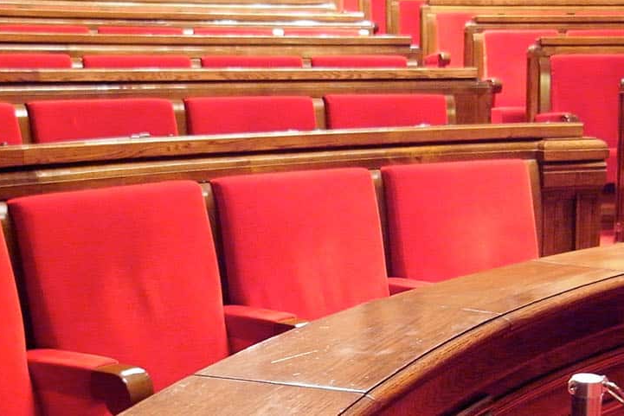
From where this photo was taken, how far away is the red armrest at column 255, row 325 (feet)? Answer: The red armrest at column 255, row 325 lies at roughly 11.0 feet from the camera.
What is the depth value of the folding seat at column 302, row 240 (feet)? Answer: Along the camera's viewing axis, the folding seat at column 302, row 240 is 12.0 feet out.
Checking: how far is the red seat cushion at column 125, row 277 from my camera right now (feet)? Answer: The z-distance from the camera to the red seat cushion at column 125, row 277 is 10.7 feet.
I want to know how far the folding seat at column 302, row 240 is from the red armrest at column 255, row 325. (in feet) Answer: The straight-line distance between the folding seat at column 302, row 240 and the red armrest at column 255, row 325 is 1.3 feet.
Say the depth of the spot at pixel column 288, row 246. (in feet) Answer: Relative to the camera, the spot at pixel column 288, row 246 sits at a depth of 11.9 feet.
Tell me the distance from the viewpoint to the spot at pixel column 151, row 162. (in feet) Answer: The estimated depth of the spot at pixel column 151, row 162 from the camera is 12.0 feet.
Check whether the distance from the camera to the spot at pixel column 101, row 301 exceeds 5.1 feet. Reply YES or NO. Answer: YES
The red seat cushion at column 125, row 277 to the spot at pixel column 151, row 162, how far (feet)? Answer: The estimated distance from the spot at pixel column 151, row 162 to the red seat cushion at column 125, row 277 is 1.7 feet.
